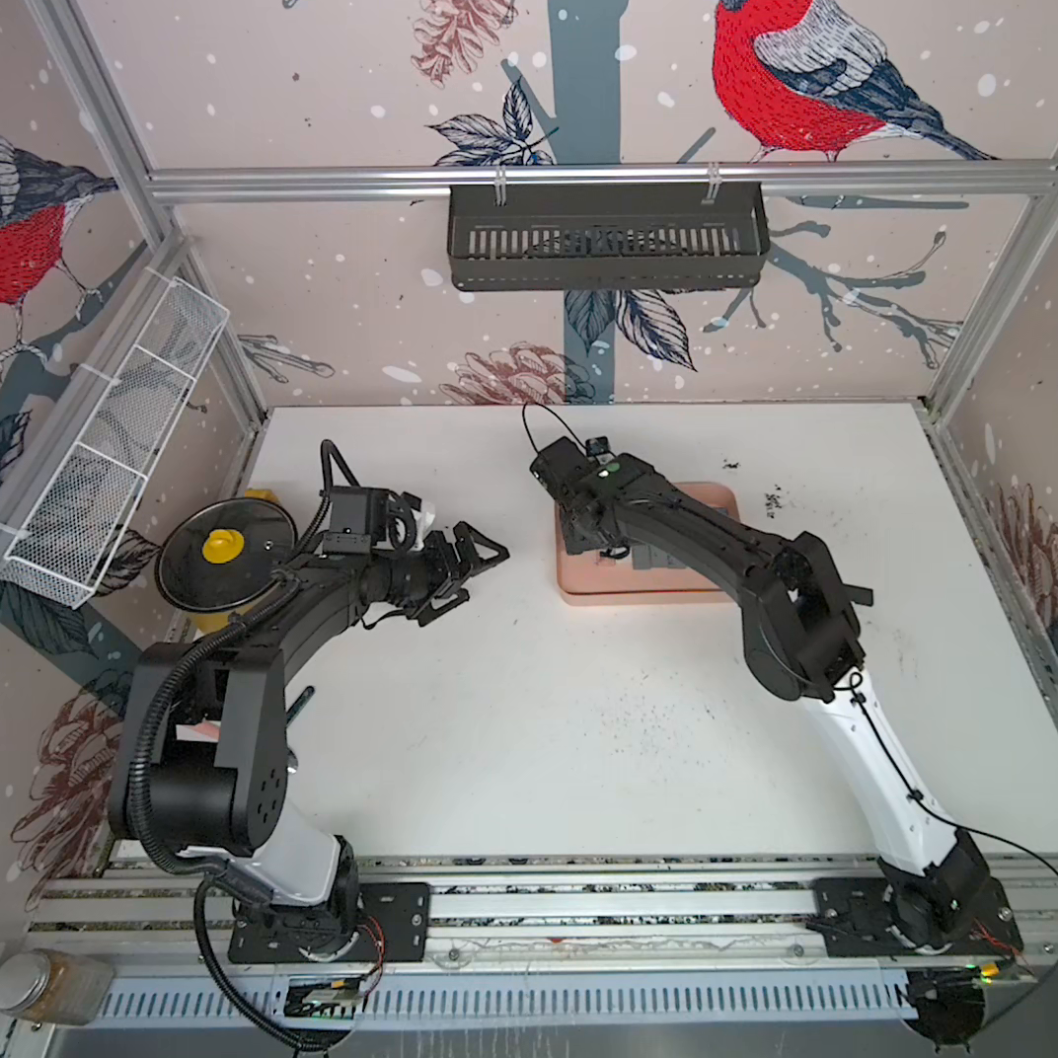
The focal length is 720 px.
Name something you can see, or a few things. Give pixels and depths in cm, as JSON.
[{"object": "black hanging wire basket", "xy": [529, 243], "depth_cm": 107.6}, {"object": "glass jar", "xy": [60, 986], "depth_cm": 65.4}, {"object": "yellow electric cooking pot", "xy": [218, 558], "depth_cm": 88.4}, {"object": "white wire mesh shelf", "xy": [69, 541], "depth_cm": 80.1}]
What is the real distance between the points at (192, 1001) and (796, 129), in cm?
119.4
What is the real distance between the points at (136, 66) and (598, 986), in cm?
114.4
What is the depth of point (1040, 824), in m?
0.835
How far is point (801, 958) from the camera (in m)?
0.727
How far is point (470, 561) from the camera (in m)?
0.804
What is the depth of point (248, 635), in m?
0.519
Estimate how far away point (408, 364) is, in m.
1.217
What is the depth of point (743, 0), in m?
0.817
